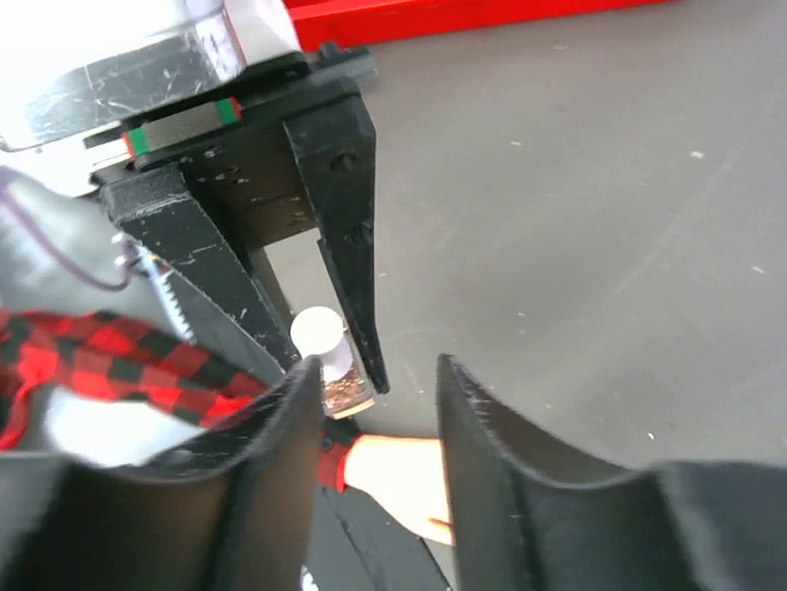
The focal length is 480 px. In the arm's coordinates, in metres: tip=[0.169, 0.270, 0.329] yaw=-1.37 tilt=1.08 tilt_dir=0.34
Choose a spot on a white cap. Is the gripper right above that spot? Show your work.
White cap: at (317, 326)
Where the gripper would land: (470, 385)
Error right in the image: about -0.018 m
Error up in the image: about 0.011 m
Image right, in the arm's axes = (cos(yaw), sin(yaw)) = (cos(-1.37), sin(-1.37)) = (0.199, -0.980)
Image up, in the arm's axes = (-sin(yaw), cos(yaw)) = (0.980, 0.199)
Move = error right * image right + error up * image up = -0.018 * (0.199, -0.980) + 0.011 * (0.980, 0.199) = (0.007, 0.020) m
Target = tip + move = (0.169, 0.270) + (0.007, 0.020) = (0.176, 0.290) m
Distance to move = sqrt(0.007^2 + 0.020^2) = 0.021 m
Lined up (within 0.02 m)? 0.021 >= 0.02, so no
